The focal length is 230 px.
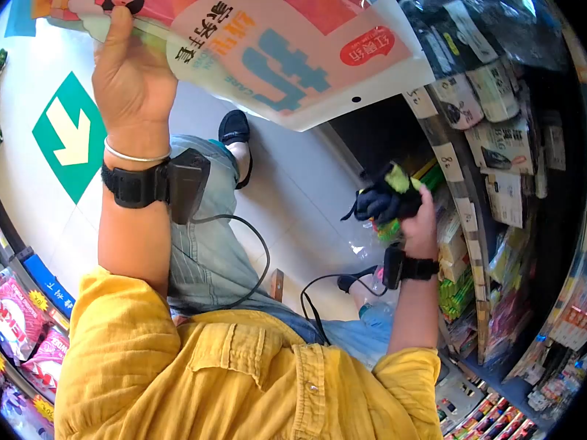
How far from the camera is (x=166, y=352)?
153mm

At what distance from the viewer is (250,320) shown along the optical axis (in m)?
0.284

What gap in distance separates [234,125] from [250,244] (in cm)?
35.6

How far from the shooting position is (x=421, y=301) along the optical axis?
30.8cm

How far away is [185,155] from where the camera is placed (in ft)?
0.546

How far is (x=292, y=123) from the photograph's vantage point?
228 millimetres

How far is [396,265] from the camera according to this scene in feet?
1.132

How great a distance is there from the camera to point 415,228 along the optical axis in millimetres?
355

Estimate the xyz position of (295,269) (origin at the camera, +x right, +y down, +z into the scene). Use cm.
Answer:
(0.9, 17.3, 77.0)

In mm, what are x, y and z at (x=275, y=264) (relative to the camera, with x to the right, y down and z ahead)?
(-60, 150, 740)

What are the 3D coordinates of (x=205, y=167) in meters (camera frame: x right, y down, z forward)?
(-0.072, -0.043, 0.171)

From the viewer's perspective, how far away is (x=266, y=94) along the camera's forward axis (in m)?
0.171

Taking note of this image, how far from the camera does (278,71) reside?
0.481 feet
